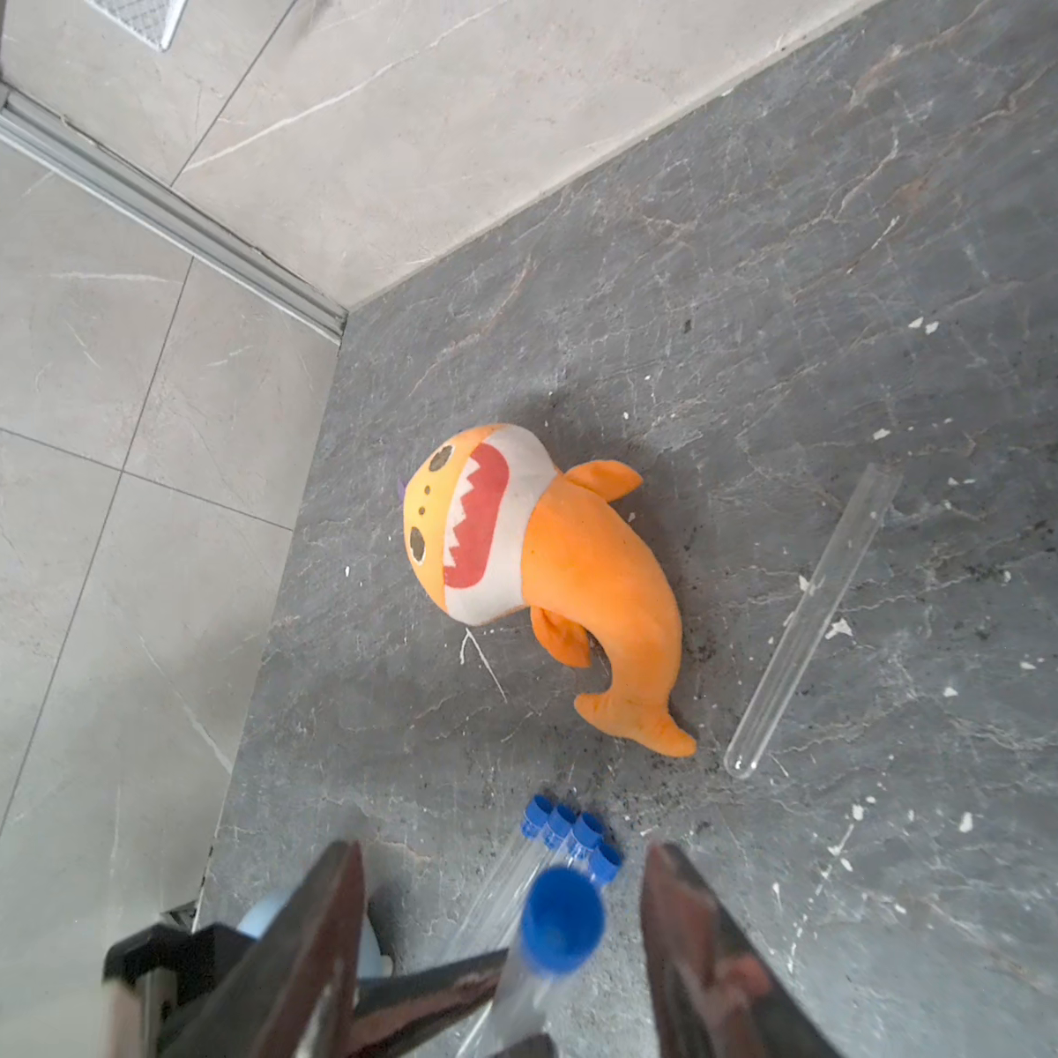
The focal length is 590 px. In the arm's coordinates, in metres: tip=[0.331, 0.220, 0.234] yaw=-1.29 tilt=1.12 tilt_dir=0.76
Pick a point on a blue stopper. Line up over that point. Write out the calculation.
Blue stopper: at (565, 905)
Going straight down, the gripper lands at: (885, 860)
Offset right in the image ≈ -0.008 m
Offset up in the image ≈ -0.007 m
Image right, in the arm's axes = (cos(yaw), sin(yaw)) = (cos(-1.29), sin(-1.29)) = (0.277, -0.961)
Image up, in the arm's axes = (-sin(yaw), cos(yaw)) = (0.961, 0.277)
Move = offset right × image right + offset up × image up = -0.008 × (0.277, -0.961) + (-0.007) × (0.961, 0.277) = (-0.009, 0.006) m
Target = tip + move = (0.331, 0.220) + (-0.009, 0.006) = (0.322, 0.226) m
Length of the move = √((-0.009)² + 0.006²) = 0.011 m
Lined up to begin with (within 0.02 m)? 0.011 < 0.02, so yes
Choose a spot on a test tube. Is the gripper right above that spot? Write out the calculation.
Test tube: at (865, 512)
Going straight down, the gripper lands at: (885, 860)
Offset right in the image ≈ 0.027 m (as if seen from straight overhead; perspective puts the point's pixel left of the landing spot)
Offset up in the image ≈ 0.135 m
Image right, in the arm's axes = (cos(yaw), sin(yaw)) = (cos(-1.29), sin(-1.29)) = (0.277, -0.961)
Image up, in the arm's axes = (-sin(yaw), cos(yaw)) = (0.961, 0.277)
Move = offset right × image right + offset up × image up = 0.027 × (0.277, -0.961) + 0.135 × (0.961, 0.277) = (0.137, 0.011) m
Target = tip + move = (0.331, 0.220) + (0.137, 0.011) = (0.468, 0.231) m
Length of the move = √(0.137² + 0.011²) = 0.137 m
Lined up (within 0.02 m)? 0.137 ≥ 0.02, so no
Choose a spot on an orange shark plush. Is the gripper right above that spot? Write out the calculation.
Orange shark plush: at (517, 538)
Going straight down, the gripper lands at: (885, 860)
Offset right in the image ≈ -0.127 m
Offset up in the image ≈ 0.147 m
Image right, in the arm's axes = (cos(yaw), sin(yaw)) = (cos(-1.29), sin(-1.29)) = (0.277, -0.961)
Image up, in the arm's axes = (-sin(yaw), cos(yaw)) = (0.961, 0.277)
Move = offset right × image right + offset up × image up = -0.127 × (0.277, -0.961) + 0.147 × (0.961, 0.277) = (0.106, 0.163) m
Target = tip + move = (0.331, 0.220) + (0.106, 0.163) = (0.437, 0.383) m
Length of the move = √(0.106² + 0.163²) = 0.194 m
Lined up (within 0.02 m)? 0.194 ≥ 0.02, so no
